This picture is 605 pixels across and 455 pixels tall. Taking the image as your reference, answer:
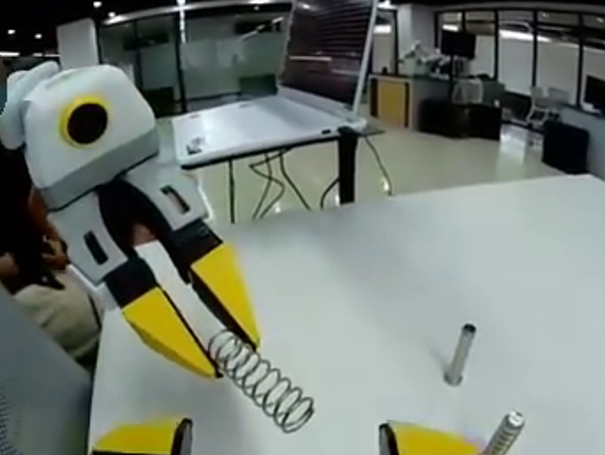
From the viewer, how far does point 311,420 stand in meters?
0.25

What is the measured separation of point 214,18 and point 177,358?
21.054 ft

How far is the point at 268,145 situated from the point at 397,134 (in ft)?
14.79

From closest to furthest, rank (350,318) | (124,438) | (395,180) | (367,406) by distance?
1. (124,438)
2. (367,406)
3. (350,318)
4. (395,180)

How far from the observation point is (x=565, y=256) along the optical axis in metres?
0.46

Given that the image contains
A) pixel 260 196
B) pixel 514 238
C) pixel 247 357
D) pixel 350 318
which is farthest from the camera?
pixel 260 196

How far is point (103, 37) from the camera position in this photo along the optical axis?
5.01 m

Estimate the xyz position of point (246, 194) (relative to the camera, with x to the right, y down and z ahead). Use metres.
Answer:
(-0.430, -0.254, 2.846)

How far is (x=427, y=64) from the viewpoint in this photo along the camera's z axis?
487.0cm

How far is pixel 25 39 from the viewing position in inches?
171.73

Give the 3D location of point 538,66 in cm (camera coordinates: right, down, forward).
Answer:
(371.9, -261.7, 463.8)

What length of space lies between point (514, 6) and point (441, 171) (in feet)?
13.27

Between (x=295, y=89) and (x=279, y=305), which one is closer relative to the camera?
(x=279, y=305)

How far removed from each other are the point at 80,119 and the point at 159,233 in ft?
0.24

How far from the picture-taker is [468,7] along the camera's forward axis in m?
5.14

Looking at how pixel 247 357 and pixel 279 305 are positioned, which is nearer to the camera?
pixel 247 357

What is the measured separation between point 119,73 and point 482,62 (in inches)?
259.61

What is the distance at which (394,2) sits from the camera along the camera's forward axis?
5.48m

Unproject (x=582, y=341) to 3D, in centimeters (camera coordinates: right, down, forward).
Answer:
(30.1, 11.0, 30.2)

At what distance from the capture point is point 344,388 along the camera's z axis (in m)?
0.28

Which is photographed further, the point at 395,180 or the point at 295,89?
the point at 395,180

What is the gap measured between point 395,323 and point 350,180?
44.7cm

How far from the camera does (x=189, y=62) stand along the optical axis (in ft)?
18.09
